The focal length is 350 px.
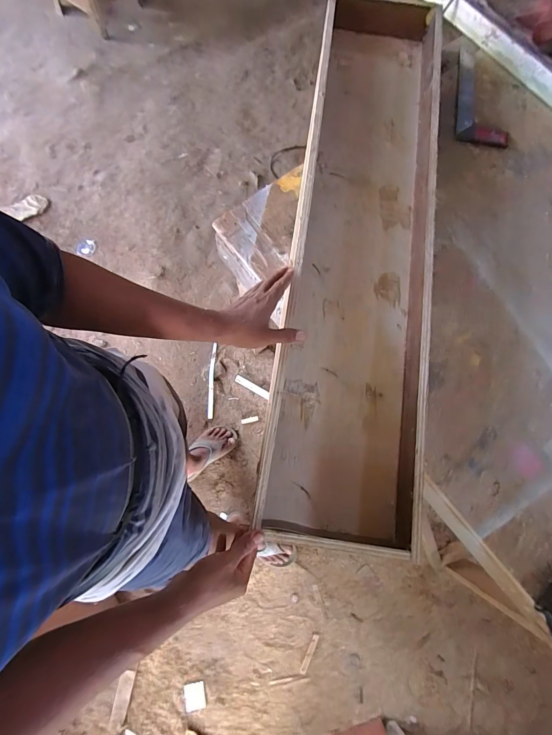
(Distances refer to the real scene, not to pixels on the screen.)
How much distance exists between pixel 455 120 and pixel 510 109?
0.135 m

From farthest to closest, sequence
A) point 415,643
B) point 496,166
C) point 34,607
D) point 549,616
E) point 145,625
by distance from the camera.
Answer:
point 415,643
point 496,166
point 549,616
point 145,625
point 34,607

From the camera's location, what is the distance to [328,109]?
821 millimetres

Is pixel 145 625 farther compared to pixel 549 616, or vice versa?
pixel 549 616

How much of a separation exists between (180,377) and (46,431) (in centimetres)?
115.7

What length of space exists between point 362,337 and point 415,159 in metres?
0.430

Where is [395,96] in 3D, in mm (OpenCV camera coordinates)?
(279, -638, 821)

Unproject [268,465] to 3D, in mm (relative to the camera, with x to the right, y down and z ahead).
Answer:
(-12, 154, 544)

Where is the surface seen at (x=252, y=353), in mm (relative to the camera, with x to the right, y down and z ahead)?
(-99, -57, 1428)

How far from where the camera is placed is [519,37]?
2.808 feet

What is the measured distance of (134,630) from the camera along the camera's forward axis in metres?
0.391

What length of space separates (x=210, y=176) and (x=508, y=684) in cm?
230.8

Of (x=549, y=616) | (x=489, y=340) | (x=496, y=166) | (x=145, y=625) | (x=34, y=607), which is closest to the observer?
(x=34, y=607)

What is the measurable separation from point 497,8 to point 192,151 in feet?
4.030

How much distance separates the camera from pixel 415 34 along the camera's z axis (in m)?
0.831

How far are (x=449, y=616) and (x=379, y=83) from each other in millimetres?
1613

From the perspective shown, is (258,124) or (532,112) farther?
(258,124)

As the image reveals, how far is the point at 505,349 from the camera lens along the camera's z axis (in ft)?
2.344

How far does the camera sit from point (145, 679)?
113.0 centimetres

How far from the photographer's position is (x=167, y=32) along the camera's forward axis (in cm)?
173.5

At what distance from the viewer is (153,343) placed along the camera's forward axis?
4.533ft

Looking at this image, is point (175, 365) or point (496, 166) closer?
point (496, 166)

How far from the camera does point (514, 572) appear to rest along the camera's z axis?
0.600 m
